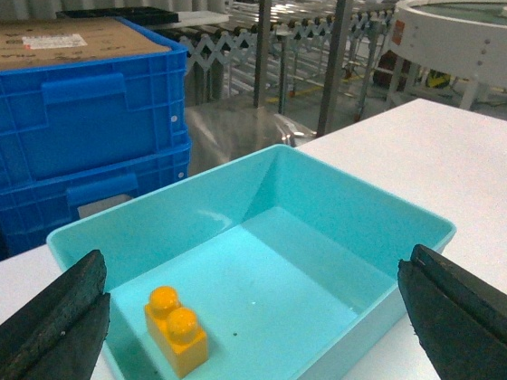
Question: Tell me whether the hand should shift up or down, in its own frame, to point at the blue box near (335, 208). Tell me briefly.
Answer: Move the gripper down.

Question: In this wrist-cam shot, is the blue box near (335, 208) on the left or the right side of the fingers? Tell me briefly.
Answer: Going by the photo, right.

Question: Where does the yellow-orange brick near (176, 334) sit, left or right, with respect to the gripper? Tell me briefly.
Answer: Left, no doubt.

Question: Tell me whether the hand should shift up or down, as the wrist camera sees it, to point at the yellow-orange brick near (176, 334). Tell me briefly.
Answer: Move down in the image.

